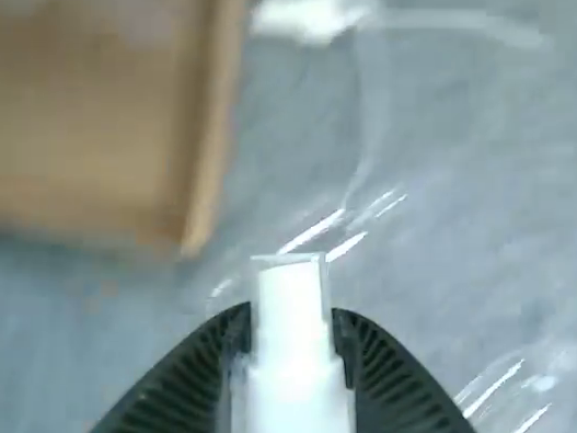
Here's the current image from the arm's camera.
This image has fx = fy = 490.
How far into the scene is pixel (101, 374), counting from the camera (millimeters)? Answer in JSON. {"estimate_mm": 267}
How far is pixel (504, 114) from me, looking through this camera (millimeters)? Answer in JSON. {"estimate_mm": 257}
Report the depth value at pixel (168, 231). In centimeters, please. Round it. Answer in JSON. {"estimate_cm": 26}
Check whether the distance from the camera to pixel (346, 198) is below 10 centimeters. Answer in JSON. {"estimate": false}
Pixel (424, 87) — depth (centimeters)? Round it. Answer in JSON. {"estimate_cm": 26}
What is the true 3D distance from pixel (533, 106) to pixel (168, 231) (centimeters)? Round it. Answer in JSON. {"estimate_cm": 20}
